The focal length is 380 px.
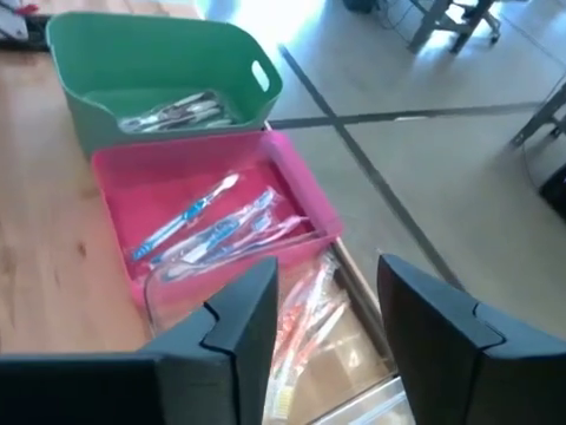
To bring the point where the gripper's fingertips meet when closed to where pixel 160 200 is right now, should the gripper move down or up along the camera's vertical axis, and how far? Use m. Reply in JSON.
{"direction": "up", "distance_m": 0.034}

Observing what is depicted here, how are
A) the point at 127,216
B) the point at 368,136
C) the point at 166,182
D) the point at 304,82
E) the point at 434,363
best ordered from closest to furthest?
the point at 434,363 < the point at 127,216 < the point at 166,182 < the point at 368,136 < the point at 304,82

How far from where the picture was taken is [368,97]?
250.7 cm

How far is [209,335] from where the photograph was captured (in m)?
0.063

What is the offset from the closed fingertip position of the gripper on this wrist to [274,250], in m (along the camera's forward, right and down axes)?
(0.313, -0.025, 0.024)

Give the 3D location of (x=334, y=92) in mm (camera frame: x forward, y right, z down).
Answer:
(2431, 327, -762)

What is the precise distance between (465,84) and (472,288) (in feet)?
6.695

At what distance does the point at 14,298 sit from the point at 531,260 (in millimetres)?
2239

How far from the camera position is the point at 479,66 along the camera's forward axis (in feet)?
11.169

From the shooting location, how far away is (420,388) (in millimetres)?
80

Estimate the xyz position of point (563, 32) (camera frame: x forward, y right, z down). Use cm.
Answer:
(458.9, 350.2, -224.9)

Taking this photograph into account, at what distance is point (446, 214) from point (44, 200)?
1929 mm

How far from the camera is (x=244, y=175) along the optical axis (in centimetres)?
56.2

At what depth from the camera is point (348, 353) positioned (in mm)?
443

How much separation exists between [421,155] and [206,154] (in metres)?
2.012

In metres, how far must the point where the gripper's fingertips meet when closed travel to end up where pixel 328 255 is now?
0.372

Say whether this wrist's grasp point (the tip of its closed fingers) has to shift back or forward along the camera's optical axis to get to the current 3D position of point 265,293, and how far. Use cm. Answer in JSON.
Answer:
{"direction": "back", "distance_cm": 2.7}

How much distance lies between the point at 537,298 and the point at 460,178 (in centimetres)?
77.8

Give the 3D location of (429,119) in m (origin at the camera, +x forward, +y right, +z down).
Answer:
(2.570, 1.001, -0.631)

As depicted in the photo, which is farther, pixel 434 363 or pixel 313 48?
pixel 313 48

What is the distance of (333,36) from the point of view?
2924 mm

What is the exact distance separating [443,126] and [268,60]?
2.327m

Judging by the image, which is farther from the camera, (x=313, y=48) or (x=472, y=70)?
(x=472, y=70)

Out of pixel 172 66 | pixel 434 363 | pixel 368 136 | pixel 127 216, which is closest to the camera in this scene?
pixel 434 363

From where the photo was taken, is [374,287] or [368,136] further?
[368,136]

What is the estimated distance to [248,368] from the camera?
67 mm

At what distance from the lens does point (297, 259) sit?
1.563 feet
